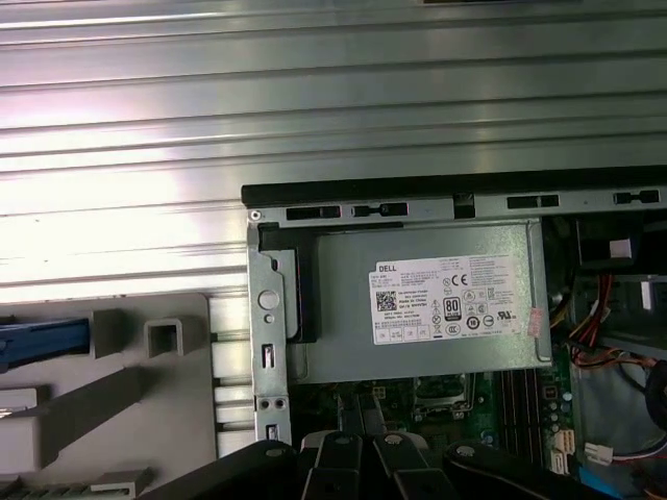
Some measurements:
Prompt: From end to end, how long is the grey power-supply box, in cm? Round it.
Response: 12 cm

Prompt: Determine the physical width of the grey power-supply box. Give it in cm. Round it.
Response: 8 cm

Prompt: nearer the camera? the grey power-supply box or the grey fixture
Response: The grey power-supply box

